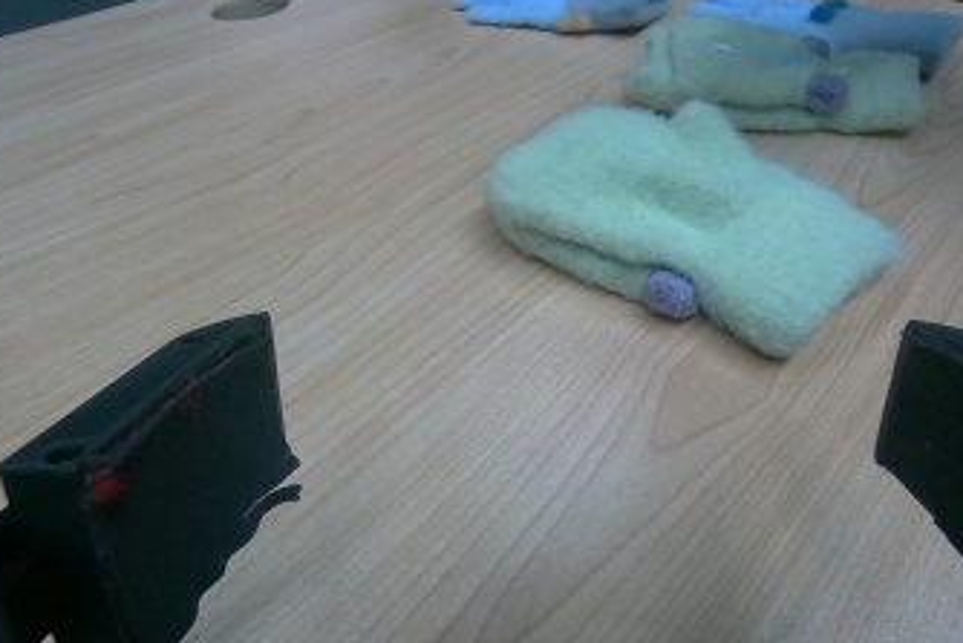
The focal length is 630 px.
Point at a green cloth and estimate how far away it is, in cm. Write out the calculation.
Position in the image: (635, 194)
Opposite edges: (534, 136), (849, 294)
Span in pixels = √((849 - 534)² + (294 - 136)²) = 352 px
Real span ≈ 10.6 cm
Depth = focal length × real span / span in pixels = 630 × 10.6 / 352 = 19.0 cm
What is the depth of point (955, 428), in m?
0.08
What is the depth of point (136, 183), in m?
0.25
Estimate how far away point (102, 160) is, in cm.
26.3
